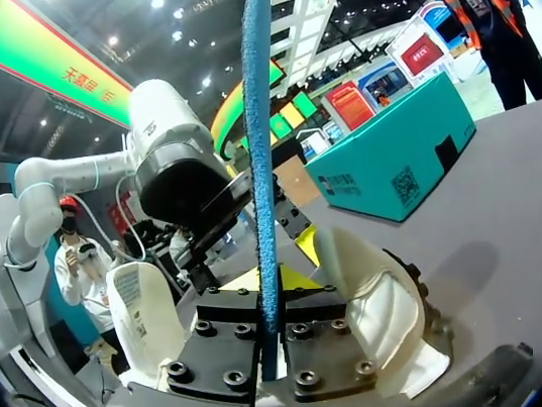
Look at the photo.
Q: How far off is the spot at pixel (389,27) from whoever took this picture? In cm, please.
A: 574.2 cm
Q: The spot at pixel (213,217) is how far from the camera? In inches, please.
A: 7.6 in
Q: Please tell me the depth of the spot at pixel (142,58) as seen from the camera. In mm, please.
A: 4089 mm
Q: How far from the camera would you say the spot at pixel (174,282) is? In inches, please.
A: 73.6 in
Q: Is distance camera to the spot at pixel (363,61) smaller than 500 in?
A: Yep
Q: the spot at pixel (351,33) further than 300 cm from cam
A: Yep
